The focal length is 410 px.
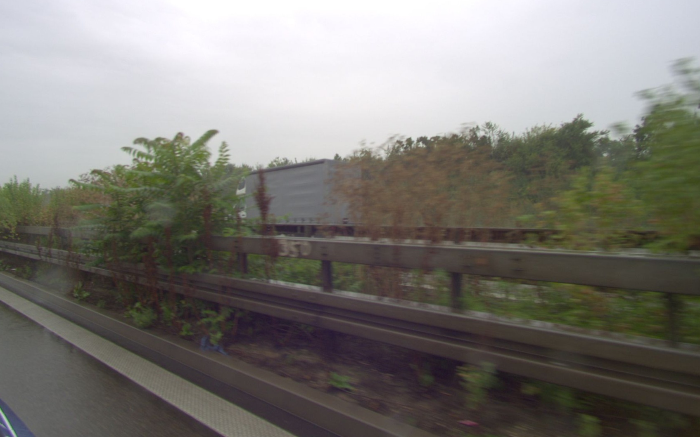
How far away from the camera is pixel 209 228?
4.81 metres

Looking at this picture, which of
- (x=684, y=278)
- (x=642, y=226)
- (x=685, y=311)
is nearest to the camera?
(x=684, y=278)

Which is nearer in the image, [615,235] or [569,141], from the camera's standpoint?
[615,235]

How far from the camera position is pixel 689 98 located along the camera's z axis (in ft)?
7.47

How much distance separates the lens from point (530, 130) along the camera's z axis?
88.2ft

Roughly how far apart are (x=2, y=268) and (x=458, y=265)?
11.7 metres

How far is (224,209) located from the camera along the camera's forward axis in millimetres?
4747

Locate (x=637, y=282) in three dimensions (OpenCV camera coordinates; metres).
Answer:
(1.55, 0.34, 2.33)

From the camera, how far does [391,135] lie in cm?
422

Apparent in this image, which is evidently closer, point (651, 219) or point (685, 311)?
point (685, 311)

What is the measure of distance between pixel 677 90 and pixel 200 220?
4372 millimetres

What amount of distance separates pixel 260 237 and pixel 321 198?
4.39ft

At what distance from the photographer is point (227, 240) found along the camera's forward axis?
4571 millimetres

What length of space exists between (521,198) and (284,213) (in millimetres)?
23298

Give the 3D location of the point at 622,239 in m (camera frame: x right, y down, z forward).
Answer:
(2.52, 0.18, 3.98)

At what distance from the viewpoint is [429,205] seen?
3.69m

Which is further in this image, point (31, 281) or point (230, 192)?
point (31, 281)

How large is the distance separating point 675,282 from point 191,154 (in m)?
4.22

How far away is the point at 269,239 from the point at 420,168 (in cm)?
164

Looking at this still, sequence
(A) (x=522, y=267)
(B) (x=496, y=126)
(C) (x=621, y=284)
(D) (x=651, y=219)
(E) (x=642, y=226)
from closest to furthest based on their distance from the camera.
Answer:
1. (C) (x=621, y=284)
2. (A) (x=522, y=267)
3. (E) (x=642, y=226)
4. (D) (x=651, y=219)
5. (B) (x=496, y=126)

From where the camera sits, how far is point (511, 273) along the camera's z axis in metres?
2.72

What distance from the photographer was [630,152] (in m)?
24.6

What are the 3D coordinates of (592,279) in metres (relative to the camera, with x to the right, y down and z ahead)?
(1.38, 0.34, 2.45)
